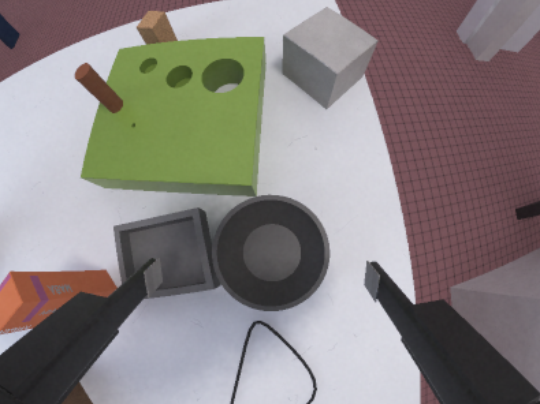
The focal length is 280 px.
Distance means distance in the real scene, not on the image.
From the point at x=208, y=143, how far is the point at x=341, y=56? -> ~5 inches
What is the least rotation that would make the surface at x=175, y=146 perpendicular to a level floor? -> ~90 deg
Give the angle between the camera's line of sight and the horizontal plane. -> ~80 deg
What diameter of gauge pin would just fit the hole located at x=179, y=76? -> ~1 inch
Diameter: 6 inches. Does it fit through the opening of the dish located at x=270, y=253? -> No
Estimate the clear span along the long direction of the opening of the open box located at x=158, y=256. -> ~3 inches
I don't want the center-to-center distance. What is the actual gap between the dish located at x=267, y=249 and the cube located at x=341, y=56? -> ~4 inches
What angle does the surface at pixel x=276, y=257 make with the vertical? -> ~90 deg
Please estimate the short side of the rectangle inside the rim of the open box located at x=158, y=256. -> ~2 inches
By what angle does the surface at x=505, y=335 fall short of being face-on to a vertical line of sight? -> ~90 deg
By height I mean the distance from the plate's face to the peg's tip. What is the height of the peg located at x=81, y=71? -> ~2 inches
